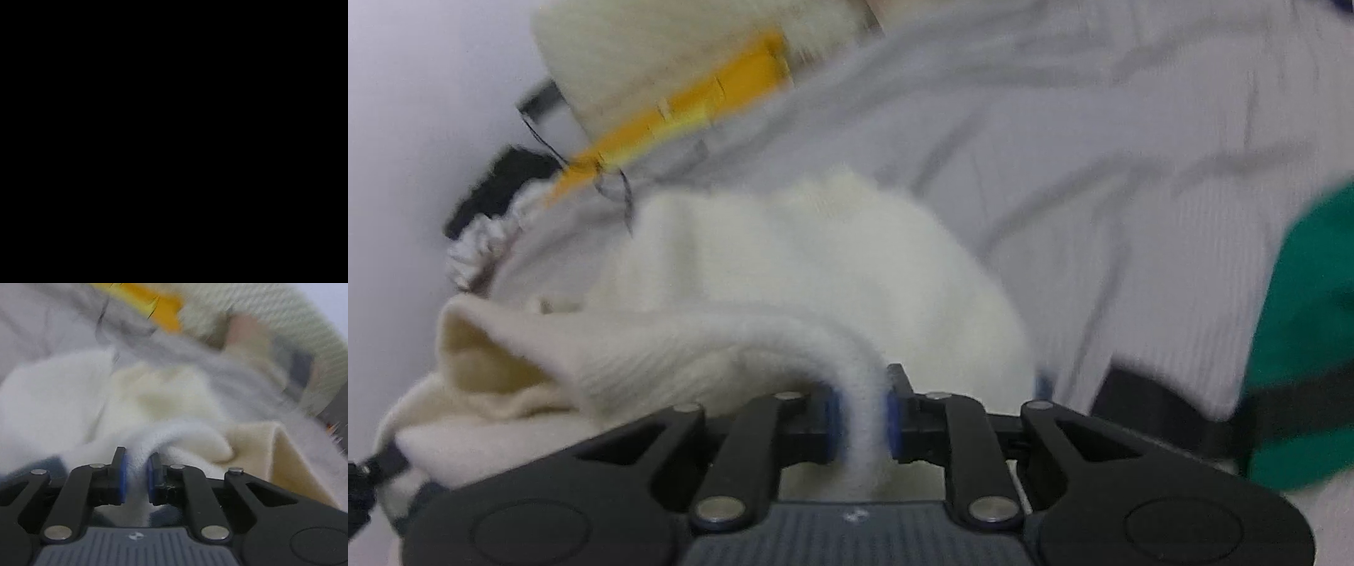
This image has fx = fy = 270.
the depth at pixel (340, 372)? Measure in centimeters.
Answer:
147.3 cm
For this image, is the cream sweater at pixel (73, 399) less than 15 cm away from the camera?
Answer:
Nope
Relative to the camera, is pixel (221, 299) farther off than pixel (119, 534)?
Answer:
Yep
What is the depth value of pixel (134, 288)? Measure in centimeters.
Answer:
93.5 cm
Please identify which of pixel (152, 531) and pixel (164, 292) is nearest the camera.
Answer:
Pixel (152, 531)
Estimate the distance from the camera to pixel (93, 553). Measure in centimeters.
Answer:
5.6 cm
